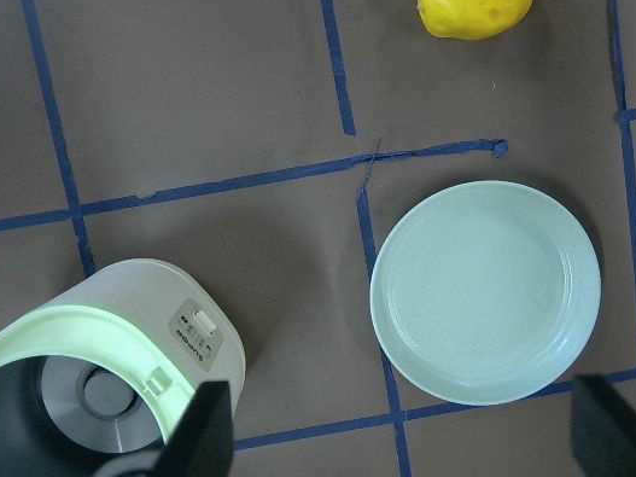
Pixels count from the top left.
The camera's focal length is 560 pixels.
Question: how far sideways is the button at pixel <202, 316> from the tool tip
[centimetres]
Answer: left: 12.7cm

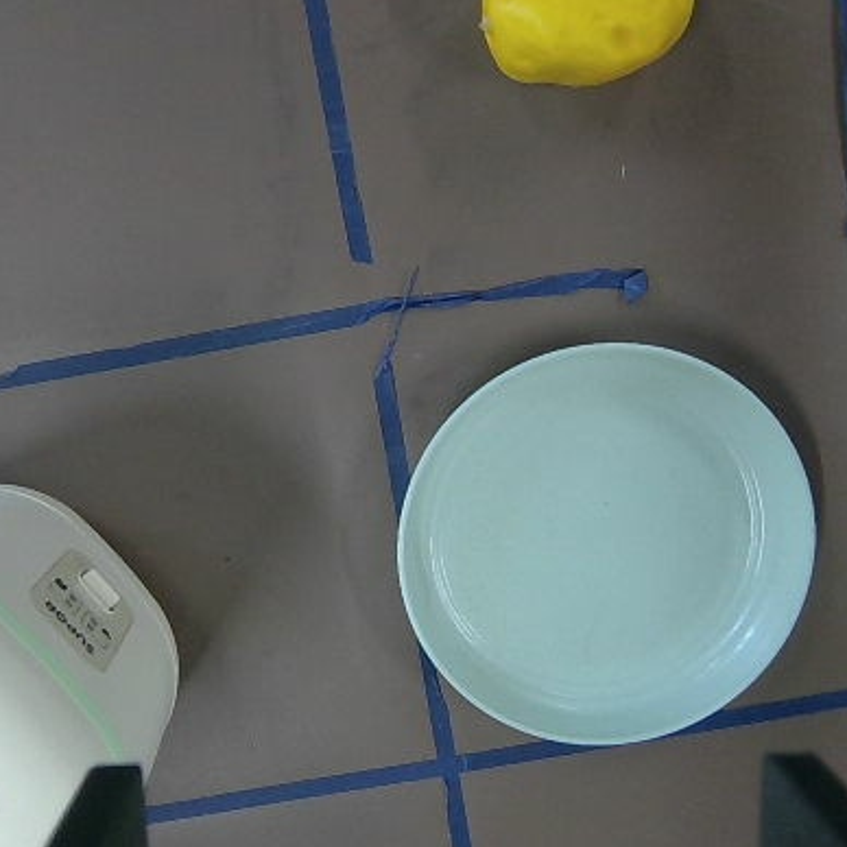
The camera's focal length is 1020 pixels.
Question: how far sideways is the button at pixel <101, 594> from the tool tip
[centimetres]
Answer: left: 12.6cm

